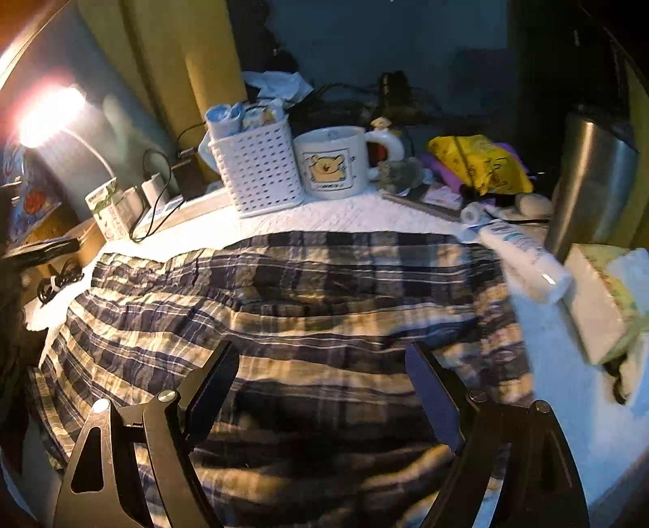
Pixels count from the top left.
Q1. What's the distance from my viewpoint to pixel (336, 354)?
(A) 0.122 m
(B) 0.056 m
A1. A

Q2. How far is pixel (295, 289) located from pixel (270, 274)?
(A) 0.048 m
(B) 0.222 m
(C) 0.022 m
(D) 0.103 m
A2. C

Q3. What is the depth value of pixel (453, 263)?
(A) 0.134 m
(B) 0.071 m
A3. A

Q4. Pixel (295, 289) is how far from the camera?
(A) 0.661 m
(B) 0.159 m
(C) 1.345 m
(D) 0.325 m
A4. B

